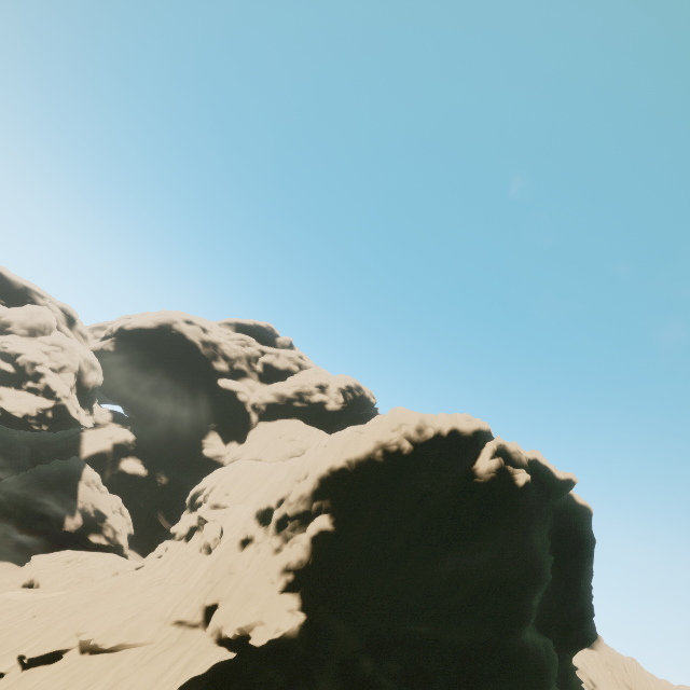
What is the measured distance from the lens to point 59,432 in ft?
246

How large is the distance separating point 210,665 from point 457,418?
2371cm

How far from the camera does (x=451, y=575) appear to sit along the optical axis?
84.2 feet

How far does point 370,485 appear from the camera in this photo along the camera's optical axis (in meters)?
26.3

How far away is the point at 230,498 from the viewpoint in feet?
134

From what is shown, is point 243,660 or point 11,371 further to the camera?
point 11,371

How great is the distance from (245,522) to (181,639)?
31.5 feet

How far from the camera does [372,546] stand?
25.2 m

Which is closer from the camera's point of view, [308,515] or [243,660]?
[243,660]

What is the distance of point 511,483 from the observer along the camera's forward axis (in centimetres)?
2612

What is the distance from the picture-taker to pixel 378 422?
101 feet

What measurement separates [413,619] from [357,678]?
232 inches

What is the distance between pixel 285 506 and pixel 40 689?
1559 cm

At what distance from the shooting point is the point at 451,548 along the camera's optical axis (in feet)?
79.5

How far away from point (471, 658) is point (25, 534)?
200 ft

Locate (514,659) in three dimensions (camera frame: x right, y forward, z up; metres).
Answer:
(12.74, 25.89, -23.58)

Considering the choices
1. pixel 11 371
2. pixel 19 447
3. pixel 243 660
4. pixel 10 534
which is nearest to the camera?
pixel 243 660

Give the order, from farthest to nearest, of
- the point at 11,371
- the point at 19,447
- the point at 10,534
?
the point at 19,447 > the point at 11,371 > the point at 10,534

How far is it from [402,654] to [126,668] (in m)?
17.9

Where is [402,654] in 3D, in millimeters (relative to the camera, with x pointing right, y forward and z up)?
(4172, 24953, -22419)

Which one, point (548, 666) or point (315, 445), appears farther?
point (315, 445)

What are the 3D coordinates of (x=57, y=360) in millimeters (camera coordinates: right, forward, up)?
(-54185, 65062, -2948)

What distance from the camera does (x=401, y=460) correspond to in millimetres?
27047
